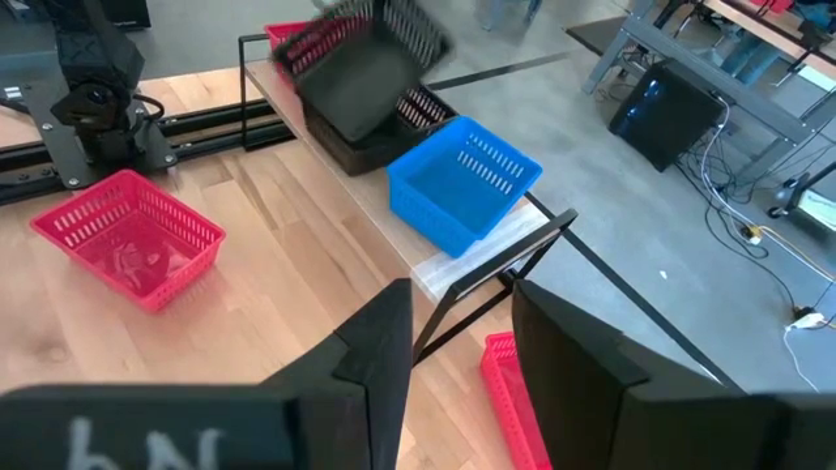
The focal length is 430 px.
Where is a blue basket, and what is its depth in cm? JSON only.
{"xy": [463, 176], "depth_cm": 51.3}
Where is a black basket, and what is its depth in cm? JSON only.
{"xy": [425, 112], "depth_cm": 54.8}
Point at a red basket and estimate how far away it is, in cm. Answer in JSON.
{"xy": [146, 243], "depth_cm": 50.1}
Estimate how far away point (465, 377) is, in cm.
51.5
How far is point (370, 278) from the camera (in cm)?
56.7
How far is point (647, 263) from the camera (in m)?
1.851
